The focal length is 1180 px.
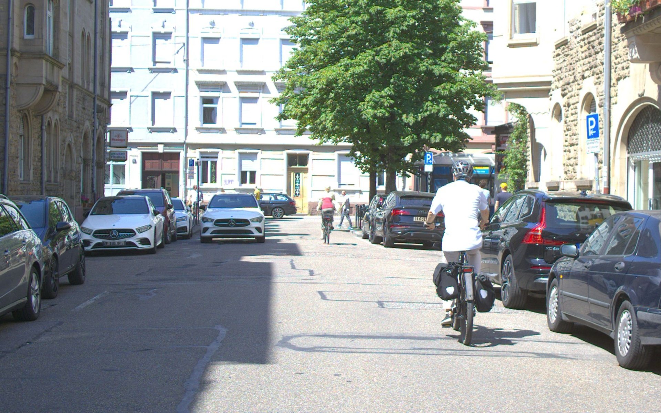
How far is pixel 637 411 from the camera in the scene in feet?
28.3

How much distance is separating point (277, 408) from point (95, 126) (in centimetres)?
3937

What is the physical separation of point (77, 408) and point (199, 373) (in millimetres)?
1797

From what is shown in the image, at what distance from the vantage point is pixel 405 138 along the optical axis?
43.3 meters

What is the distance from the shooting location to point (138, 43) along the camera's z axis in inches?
2809

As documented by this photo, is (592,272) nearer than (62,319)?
Yes

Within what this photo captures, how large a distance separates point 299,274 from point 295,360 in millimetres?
10747

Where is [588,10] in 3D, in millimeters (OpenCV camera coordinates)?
(6424, -4707, 29102)

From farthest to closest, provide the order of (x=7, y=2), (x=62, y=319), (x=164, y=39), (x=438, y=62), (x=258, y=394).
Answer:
(x=164, y=39), (x=438, y=62), (x=7, y=2), (x=62, y=319), (x=258, y=394)

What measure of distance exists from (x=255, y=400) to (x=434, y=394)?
4.60 feet

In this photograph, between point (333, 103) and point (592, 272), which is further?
point (333, 103)

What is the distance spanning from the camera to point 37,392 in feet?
28.6

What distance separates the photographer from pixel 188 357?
34.8 ft

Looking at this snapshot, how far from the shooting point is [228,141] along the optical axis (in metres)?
71.3

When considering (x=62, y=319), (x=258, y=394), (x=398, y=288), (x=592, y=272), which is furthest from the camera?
(x=398, y=288)

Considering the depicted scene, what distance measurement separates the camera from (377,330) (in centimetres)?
1268

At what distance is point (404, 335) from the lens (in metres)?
12.4

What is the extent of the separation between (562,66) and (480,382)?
23.5 meters

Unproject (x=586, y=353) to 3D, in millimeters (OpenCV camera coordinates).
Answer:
(2512, 1468, 11496)

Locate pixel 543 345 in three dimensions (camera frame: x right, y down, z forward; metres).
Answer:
(2.20, 1.45, 12.06)

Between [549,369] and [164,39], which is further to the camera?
[164,39]

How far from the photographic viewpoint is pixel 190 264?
23.9m

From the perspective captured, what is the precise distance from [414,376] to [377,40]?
36.4 meters
